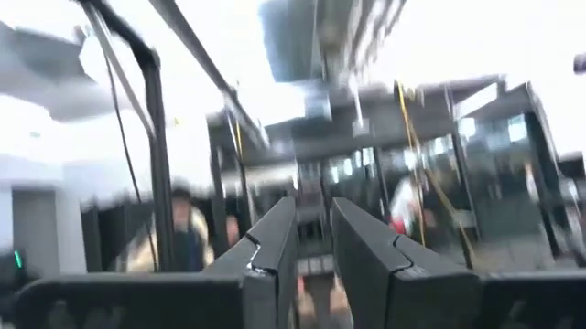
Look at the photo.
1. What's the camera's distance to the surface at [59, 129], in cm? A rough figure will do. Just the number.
351
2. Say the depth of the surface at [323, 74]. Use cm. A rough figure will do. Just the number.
351
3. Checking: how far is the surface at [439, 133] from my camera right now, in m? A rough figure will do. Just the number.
4.03
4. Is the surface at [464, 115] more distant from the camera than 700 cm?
Nope
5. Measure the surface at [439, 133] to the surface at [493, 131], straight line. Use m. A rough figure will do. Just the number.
0.65
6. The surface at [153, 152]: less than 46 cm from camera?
Nope
